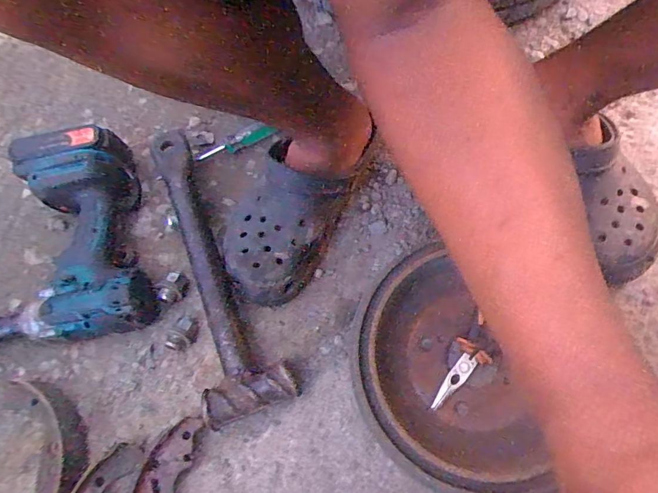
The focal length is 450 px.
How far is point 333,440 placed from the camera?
1.446ft

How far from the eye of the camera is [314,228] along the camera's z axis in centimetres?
49.0

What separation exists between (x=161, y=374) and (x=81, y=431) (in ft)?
0.286

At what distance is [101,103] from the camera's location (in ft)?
2.169

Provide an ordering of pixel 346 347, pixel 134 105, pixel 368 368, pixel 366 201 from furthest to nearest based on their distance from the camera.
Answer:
pixel 134 105, pixel 366 201, pixel 346 347, pixel 368 368

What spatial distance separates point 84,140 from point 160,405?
1.050 feet

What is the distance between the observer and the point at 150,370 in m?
0.499

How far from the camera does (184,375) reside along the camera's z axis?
491 mm

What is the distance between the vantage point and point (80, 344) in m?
0.511

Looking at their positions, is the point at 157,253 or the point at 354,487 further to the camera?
the point at 157,253

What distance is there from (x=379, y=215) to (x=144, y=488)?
364 mm

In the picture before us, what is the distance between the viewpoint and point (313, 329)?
0.498 m

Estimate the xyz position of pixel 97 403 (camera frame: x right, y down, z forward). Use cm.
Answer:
(-24.2, 16.5, 48.7)

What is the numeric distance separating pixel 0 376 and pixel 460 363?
1.613 ft

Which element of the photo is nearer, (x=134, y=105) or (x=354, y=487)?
(x=354, y=487)

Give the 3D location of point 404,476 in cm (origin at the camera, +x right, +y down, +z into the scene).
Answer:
(7.2, 22.0, 42.3)

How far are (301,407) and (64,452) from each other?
0.229m

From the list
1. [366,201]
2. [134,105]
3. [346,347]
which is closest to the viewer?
[346,347]

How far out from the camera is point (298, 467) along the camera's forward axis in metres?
0.436

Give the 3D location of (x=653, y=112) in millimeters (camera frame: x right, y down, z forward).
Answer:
(406, -168, 536)

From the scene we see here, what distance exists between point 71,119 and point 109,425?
19.46 inches

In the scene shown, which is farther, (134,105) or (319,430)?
(134,105)

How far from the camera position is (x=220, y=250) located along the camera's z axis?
505 millimetres
